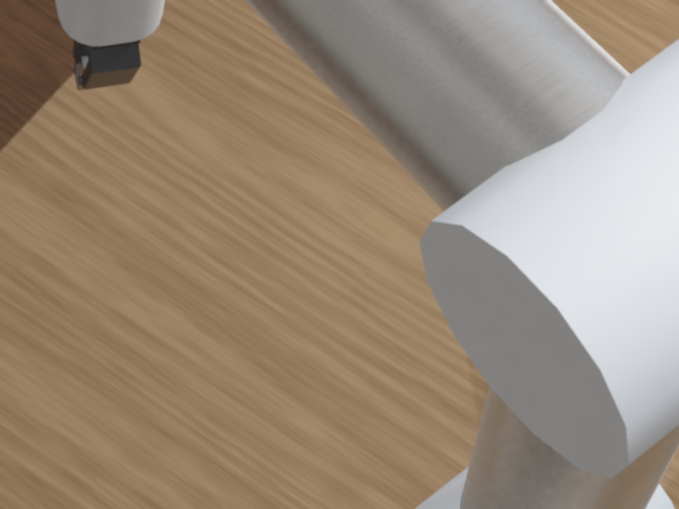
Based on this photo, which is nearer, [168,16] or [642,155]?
[642,155]

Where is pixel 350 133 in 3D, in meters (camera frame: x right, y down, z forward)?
(0.007, -0.076, 1.295)

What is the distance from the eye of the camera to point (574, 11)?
52.54 inches

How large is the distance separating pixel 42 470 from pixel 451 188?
1.898ft

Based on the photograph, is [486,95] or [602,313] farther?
[486,95]

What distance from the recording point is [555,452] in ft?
2.427

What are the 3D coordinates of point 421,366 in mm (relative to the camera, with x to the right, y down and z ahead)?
(48, 66, 1220)

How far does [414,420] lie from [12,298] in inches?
10.03

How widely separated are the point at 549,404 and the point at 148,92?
27.51 inches

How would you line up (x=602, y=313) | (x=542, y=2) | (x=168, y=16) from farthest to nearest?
(x=168, y=16) → (x=542, y=2) → (x=602, y=313)

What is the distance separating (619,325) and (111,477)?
24.92 inches

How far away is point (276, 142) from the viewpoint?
50.92 inches

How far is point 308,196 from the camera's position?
1275 mm

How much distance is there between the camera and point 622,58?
4.322 feet

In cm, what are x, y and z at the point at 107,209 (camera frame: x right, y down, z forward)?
(-14.3, -2.8, 127.3)

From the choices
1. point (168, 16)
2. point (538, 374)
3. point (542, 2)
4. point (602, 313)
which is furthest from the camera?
point (168, 16)

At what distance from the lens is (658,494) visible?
93.6 centimetres

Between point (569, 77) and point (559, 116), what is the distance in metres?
0.016

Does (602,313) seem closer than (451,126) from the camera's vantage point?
Yes

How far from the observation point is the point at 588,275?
606mm

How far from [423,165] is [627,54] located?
0.660 m

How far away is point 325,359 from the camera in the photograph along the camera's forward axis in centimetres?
122.4

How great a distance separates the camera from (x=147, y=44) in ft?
4.360
